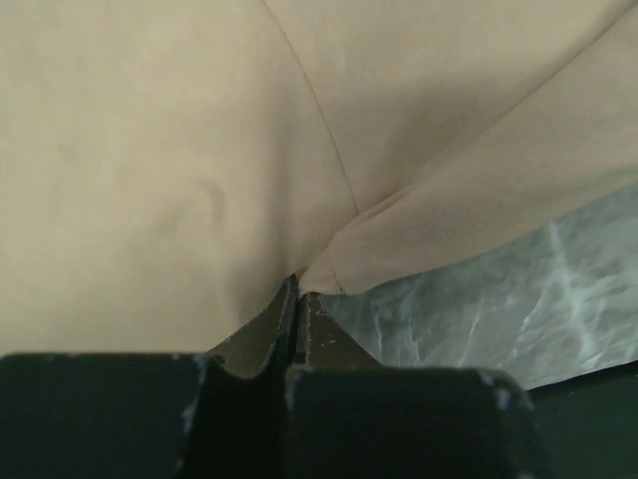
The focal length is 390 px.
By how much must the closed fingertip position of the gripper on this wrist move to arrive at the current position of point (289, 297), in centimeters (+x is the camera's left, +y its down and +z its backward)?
(0.3, 0.0, 2.8)

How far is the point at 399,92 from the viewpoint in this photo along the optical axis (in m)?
0.135

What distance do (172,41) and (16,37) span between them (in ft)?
0.154

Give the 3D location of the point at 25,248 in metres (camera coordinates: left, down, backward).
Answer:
(0.109, 0.003, -0.144)

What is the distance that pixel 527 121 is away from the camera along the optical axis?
136 millimetres

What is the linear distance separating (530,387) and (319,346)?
0.154m

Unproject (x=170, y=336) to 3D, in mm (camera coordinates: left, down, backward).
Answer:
(60, 39, -159)

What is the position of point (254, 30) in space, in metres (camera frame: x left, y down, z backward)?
(0.020, -0.069, -0.126)

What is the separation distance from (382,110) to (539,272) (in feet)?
0.326

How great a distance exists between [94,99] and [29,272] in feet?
0.232

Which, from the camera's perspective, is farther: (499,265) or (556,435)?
(556,435)

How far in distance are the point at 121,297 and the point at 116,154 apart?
5.6 cm

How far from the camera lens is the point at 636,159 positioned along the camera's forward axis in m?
0.136

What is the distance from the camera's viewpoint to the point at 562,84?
0.134 metres

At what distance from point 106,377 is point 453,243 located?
0.130 meters

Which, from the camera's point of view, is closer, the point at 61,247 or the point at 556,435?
the point at 61,247

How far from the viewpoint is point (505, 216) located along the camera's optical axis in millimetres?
141

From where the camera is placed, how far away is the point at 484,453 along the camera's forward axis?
0.029m

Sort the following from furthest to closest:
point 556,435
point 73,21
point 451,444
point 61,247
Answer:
point 556,435 → point 61,247 → point 73,21 → point 451,444

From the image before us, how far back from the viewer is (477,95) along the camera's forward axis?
136mm

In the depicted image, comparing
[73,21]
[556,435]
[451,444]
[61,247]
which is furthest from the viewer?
[556,435]

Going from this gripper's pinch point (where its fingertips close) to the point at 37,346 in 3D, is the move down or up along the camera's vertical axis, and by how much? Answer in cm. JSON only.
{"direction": "down", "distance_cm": 2.4}

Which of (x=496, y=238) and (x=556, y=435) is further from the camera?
(x=556, y=435)

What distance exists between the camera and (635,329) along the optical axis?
0.184 m

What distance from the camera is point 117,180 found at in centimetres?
14.0

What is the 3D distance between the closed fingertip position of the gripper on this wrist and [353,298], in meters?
0.024

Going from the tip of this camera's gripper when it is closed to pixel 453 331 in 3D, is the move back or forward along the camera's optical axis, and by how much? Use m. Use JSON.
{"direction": "forward", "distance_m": 0.023}
